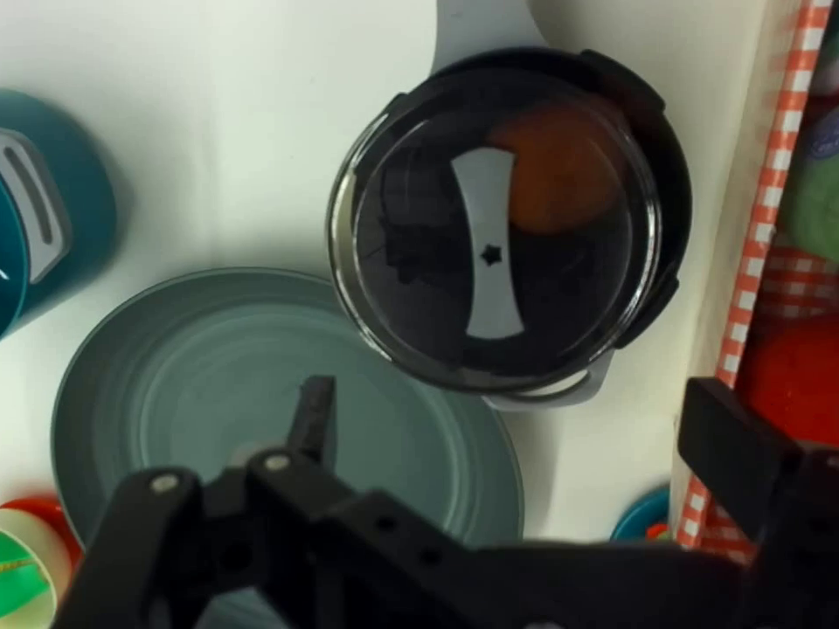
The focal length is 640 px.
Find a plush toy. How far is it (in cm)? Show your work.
Position in the image: (560, 169)
Edges: (550, 104), (581, 224)
Apparent size = √((581 − 550)² + (224 − 104)²) = 124 px
Physical size ≈ 4.0 cm
Depth = focal length × physical size / apparent size = 640 × 4.0 / 124 = 20.6 cm
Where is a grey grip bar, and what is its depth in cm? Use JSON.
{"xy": [488, 253], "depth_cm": 21.6}
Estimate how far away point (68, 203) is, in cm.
27.6
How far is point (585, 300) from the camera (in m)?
0.226
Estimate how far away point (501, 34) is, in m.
0.208
